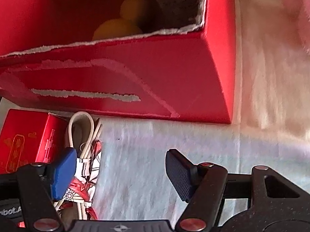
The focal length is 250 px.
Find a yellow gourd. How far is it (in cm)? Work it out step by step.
Position in the image: (121, 22)
Edges: (94, 31), (136, 25)
Size in pixels = √((136 - 94)² + (31 - 25)²) = 42 px
Physical size ≈ 4.5 cm
Distance = focal length · physical size / size in pixels = 250 · 4.5 / 42 = 26.8 cm
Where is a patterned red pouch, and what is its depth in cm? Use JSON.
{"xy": [79, 190], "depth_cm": 21.3}
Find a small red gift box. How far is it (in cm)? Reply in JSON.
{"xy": [27, 138], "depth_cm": 25.7}
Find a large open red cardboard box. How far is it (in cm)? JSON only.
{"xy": [121, 82], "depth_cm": 17.4}
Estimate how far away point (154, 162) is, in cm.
22.4
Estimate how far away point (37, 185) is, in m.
0.076
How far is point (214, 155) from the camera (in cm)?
19.9
